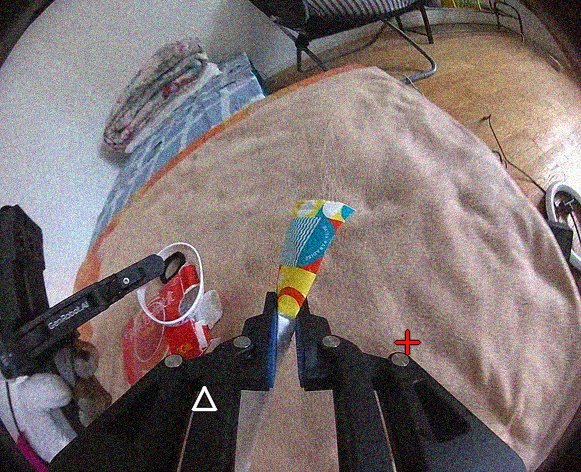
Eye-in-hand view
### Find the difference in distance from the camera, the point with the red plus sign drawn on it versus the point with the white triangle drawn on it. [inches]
2.3 inches

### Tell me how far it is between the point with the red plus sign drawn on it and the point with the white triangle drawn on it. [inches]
4.4 inches

